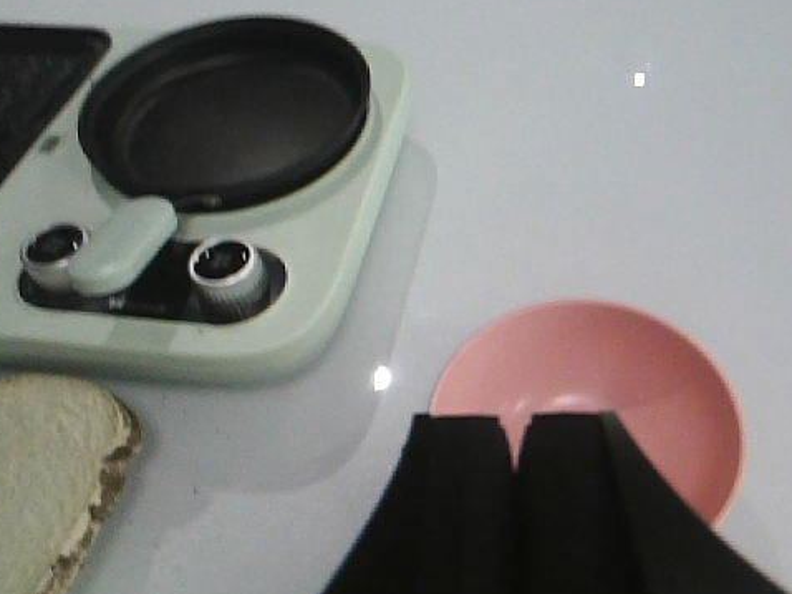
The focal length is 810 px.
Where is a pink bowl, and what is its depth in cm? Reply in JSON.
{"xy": [555, 355], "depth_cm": 39.6}
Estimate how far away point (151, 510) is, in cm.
39.3
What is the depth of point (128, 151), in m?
0.47
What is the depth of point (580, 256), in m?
0.49
